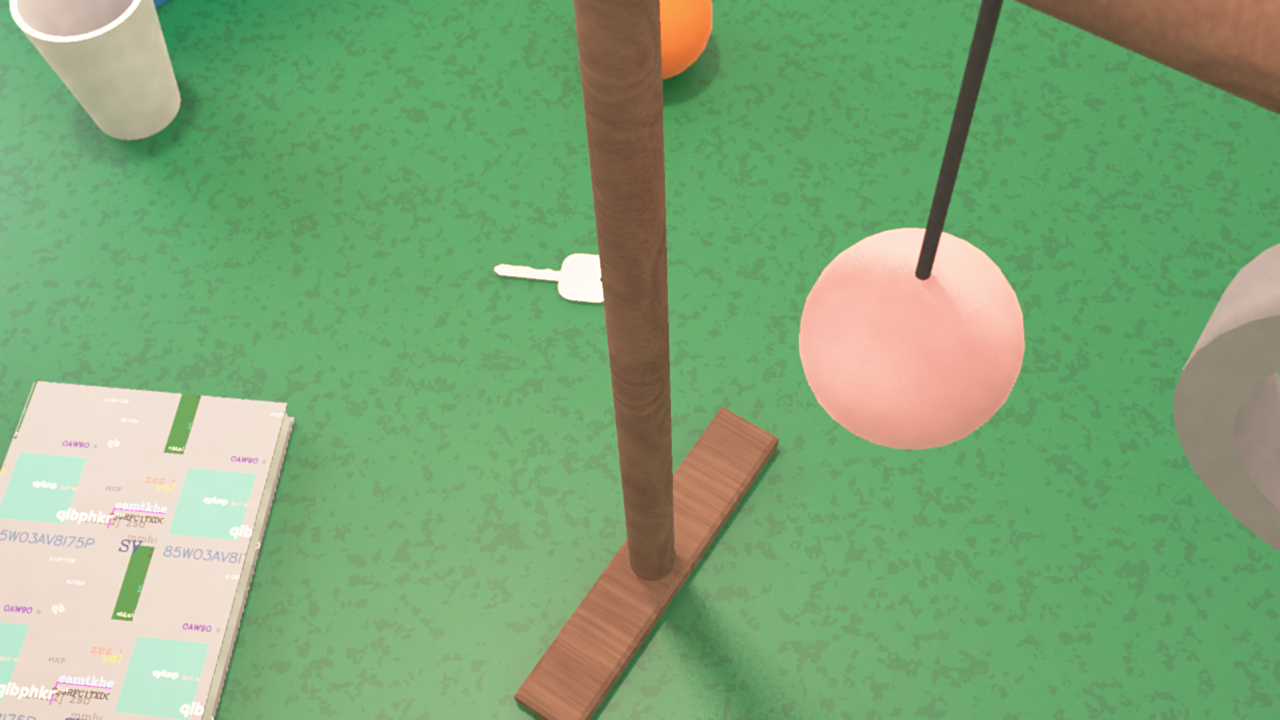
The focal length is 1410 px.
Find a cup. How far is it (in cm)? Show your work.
Location: (107, 60)
Opposite edges: (57, 74), (164, 44)
Size in the image = √((164 − 57)² + (74 − 44)²) = 111 px
Physical size ≈ 5.3 cm
Distance from the camera = focal length × physical size ÷ size in the image = 1410 × 5.3 ÷ 111 = 67.3 cm
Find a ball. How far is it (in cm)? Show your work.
Location: (911, 340)
Opposite edges: (833, 260), (990, 417)
Size in the image = √((990 − 833)² + (417 − 260)²) = 222 px
Physical size ≈ 5.3 cm
Distance from the camera = focal length × physical size ÷ size in the image = 1410 × 5.3 ÷ 222 = 33.7 cm
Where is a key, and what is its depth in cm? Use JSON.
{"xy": [570, 278], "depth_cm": 68.8}
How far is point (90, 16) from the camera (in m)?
0.727
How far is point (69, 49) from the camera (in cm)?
67.2
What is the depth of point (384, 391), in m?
0.663
